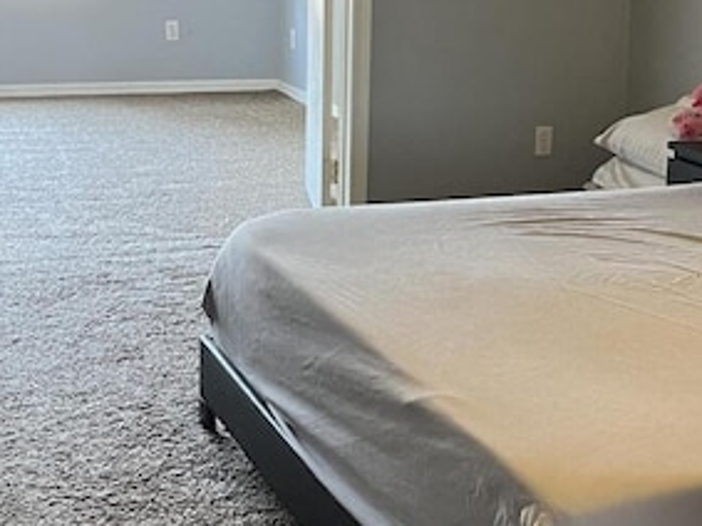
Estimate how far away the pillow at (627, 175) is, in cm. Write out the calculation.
Edge pixels: (588, 182), (667, 182)
True span ~ 27.9 cm
Span in the image = 667 - 588 = 79 px
Focal length ~ 1420 px
Distance = focal length * true span / span in the image = 1420 * 27.9 / 79 = 501.5 cm
